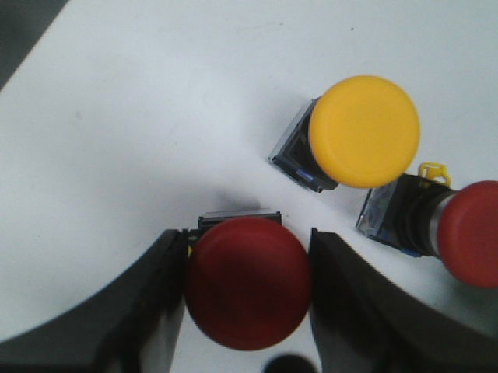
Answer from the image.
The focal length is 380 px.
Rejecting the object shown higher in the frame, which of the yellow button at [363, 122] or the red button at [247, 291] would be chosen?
The red button

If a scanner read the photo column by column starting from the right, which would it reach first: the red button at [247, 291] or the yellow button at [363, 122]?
The yellow button

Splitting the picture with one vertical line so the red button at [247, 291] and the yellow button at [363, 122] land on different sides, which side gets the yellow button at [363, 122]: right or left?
Right

